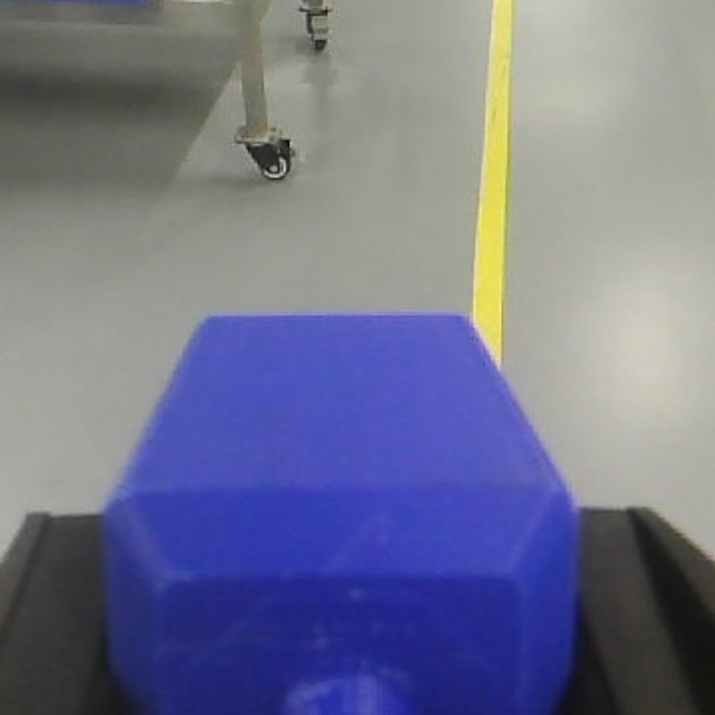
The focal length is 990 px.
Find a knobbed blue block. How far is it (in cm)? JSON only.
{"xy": [342, 520], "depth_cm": 8.7}
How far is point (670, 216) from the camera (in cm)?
201.5
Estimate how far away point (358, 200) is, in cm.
210.1
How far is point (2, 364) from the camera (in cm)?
170.3
